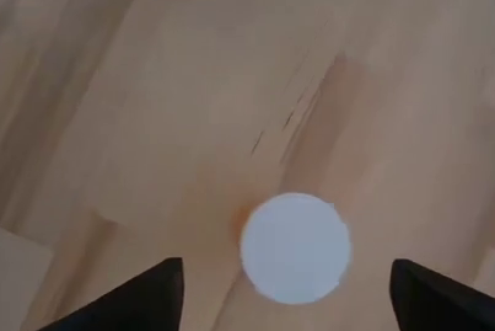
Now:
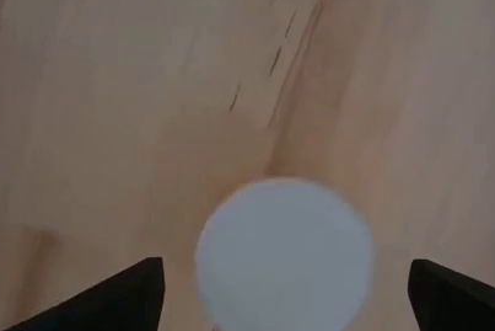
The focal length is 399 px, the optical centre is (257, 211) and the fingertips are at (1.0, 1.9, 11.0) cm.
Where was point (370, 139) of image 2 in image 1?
[352, 178]
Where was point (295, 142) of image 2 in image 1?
[299, 174]
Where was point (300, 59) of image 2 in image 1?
[306, 120]
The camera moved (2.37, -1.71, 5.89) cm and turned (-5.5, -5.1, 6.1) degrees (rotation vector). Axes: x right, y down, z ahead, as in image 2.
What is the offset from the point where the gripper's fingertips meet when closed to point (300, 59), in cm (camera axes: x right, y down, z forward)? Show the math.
Same point in image 1: (306, 120)
Lens distortion: small
Without the rotation = (306, 120) rotated by (5.5, 5.1, -6.1) degrees = (332, 70)
Disparity in x = 332 - 300 = 32 px
Pixels from centre = 332 - 257 = 75 px
Depth = (focal length · move right - pixels from centre · move ahead) / disparity = (399 · 2.37 - 75 · 5.89) / 32 = (945.63 - 441.75) / 32 = 503.88 / 32 = 15.7 cm
Right of the camera = (x - centre x) · depth / focal length = (300 - 257) · 15.7 / 399 = 1.7 cm
Down from the camera = (y - centre y) · depth / focal length = (59 - 211) · 15.7 / 399 = -6.0 cm
From the fingertips = (right, down, depth) - fingertips = (1.7, -6.0, 15.7) - (1.0, 1.9, 11.0) = (0.7, -7.9, 4.7) cm
Would closing now pinch that exact spot? no
